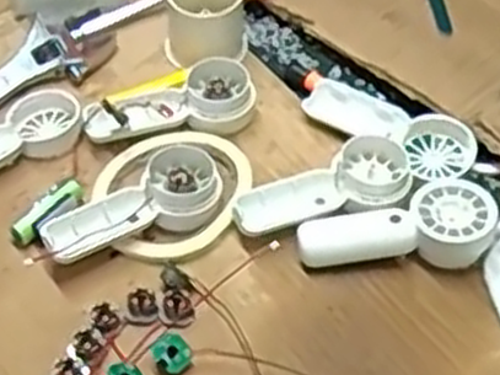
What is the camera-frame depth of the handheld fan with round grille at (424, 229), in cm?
53.5
